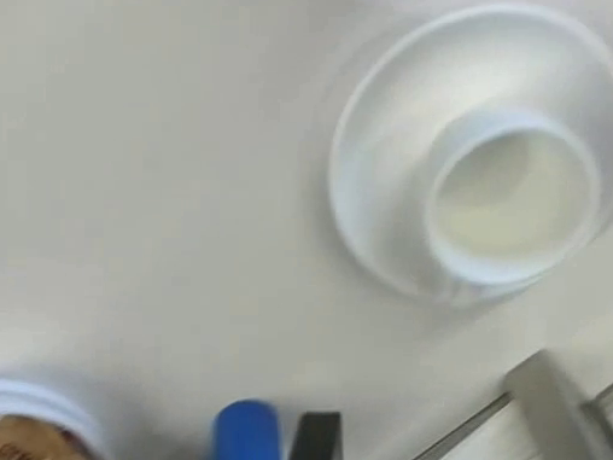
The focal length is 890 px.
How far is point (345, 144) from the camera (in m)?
0.326
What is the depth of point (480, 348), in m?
0.417
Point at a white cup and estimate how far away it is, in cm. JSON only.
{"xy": [512, 172], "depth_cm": 34.9}
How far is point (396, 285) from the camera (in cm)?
36.0
